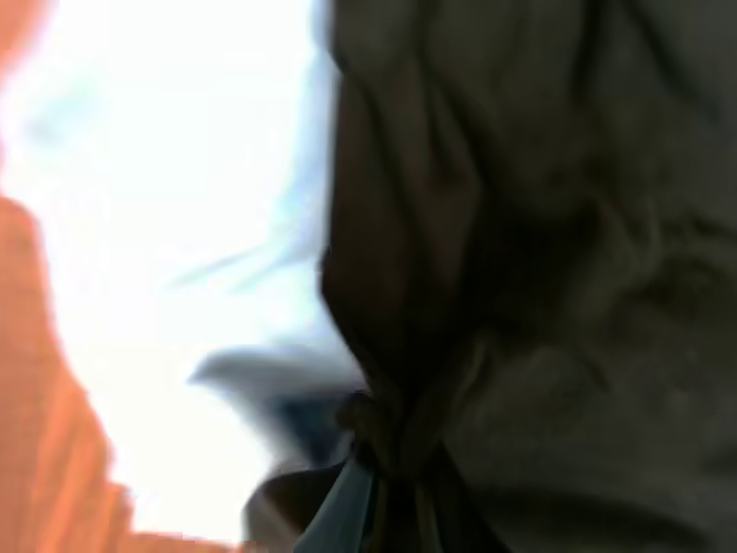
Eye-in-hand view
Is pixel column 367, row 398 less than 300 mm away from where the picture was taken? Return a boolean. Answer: True
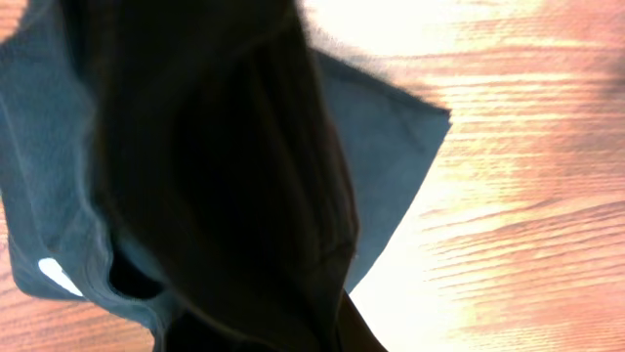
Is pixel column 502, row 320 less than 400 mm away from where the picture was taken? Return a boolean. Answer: True
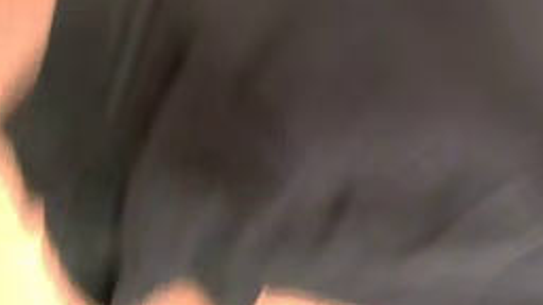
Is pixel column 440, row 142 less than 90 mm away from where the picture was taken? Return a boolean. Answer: False
